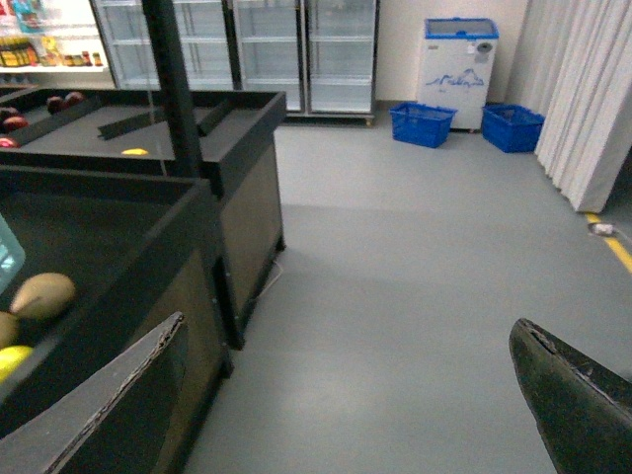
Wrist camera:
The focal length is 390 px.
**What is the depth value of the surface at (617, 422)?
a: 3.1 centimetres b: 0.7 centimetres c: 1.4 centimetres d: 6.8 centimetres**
d

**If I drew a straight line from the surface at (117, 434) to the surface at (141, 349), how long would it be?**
1.7 centimetres.

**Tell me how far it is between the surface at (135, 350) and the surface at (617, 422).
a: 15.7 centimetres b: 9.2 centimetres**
b

